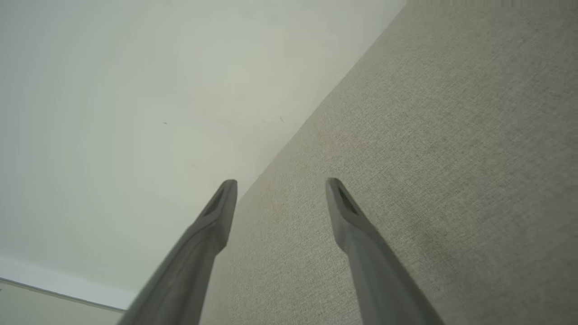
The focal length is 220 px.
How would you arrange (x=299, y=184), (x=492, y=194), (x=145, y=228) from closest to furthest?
(x=492, y=194), (x=299, y=184), (x=145, y=228)

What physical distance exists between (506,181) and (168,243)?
1010mm

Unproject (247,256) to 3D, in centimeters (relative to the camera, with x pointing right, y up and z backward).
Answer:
(-6.6, -11.7, -33.9)

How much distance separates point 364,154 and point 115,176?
0.778m

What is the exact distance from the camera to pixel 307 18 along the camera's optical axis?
0.475m

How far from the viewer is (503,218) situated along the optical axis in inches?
4.82

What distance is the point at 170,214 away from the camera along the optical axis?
0.798m

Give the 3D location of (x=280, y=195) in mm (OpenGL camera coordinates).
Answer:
(-16, -23, -349)

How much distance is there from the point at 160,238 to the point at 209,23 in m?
0.781

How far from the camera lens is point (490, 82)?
160mm

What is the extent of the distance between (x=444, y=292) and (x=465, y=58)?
0.196 metres

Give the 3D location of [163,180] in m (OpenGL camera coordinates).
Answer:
(-0.412, -0.001, -0.709)

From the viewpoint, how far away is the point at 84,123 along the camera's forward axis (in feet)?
1.892

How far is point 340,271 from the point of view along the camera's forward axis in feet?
0.635

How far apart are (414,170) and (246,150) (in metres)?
0.543

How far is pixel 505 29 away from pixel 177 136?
0.674 metres

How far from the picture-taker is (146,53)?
493mm

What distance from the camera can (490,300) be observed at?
4.47 inches

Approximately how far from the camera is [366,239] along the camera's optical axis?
0.245ft

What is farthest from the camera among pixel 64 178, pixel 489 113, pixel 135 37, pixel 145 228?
pixel 145 228

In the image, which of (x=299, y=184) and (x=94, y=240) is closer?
(x=299, y=184)

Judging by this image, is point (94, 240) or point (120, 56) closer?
point (120, 56)
